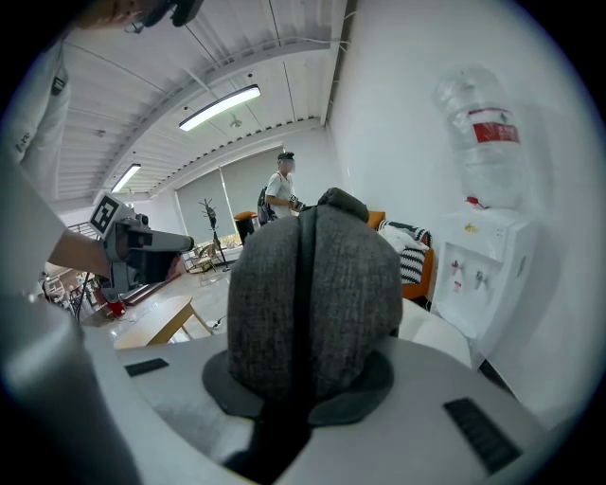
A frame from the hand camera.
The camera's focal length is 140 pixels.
**Question:** How far off is the spot at pixel (225, 219) from the spot at pixel (294, 204)?
1) 1.33 m 2) 2.54 m 3) 0.70 m
**Answer:** 2) 2.54 m

**Question:** whats closer to the camera the spot at pixel (250, 206) or the spot at pixel (392, 193)
1) the spot at pixel (392, 193) 2) the spot at pixel (250, 206)
**Answer:** 1) the spot at pixel (392, 193)

**Question:** Is the spot at pixel (199, 312) farther from the camera than the spot at pixel (172, 280)?
1) No 2) Yes
**Answer:** 1) No

**Question:** When you look at this photo, can you tell me which of the two, the spot at pixel (225, 219) or the spot at pixel (294, 204), is positioned farther away from the camera that took it?
1) the spot at pixel (294, 204) 2) the spot at pixel (225, 219)
**Answer:** 2) the spot at pixel (225, 219)

